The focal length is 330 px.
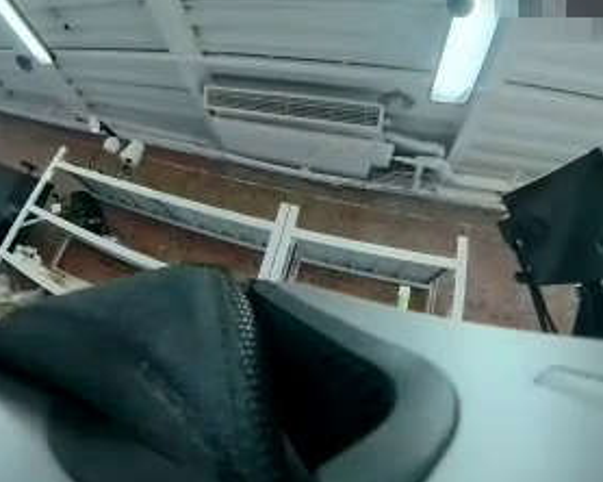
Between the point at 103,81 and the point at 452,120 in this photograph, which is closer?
the point at 452,120

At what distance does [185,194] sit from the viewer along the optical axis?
2.862 metres

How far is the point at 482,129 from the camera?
2281 mm

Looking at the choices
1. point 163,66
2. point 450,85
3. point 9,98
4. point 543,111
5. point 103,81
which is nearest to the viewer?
point 450,85

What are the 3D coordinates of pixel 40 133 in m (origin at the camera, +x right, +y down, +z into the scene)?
(-3.322, -1.152, 3.232)

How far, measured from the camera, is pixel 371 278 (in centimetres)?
253.8

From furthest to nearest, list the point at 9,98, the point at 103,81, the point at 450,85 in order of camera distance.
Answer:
the point at 9,98 > the point at 103,81 > the point at 450,85

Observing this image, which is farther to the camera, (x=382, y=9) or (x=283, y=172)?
(x=283, y=172)

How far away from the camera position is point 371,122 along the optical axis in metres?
2.044

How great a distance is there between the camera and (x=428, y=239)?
2616 mm

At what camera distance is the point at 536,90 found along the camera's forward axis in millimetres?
1793

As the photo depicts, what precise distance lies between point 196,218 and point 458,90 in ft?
6.201

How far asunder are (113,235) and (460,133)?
115.33 inches

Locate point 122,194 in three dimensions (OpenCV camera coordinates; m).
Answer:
(-1.408, -0.304, 2.374)

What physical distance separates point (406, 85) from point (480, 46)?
80.8 cm

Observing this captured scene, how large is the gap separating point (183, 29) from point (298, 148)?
1.246m

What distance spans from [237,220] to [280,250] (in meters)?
0.347

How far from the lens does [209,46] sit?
201.0 cm

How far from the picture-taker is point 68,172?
2.292m

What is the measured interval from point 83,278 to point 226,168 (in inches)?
64.71

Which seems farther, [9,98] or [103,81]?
[9,98]

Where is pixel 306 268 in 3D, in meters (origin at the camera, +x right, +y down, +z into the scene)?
(0.042, 0.204, 2.585)

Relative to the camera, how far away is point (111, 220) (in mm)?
2791
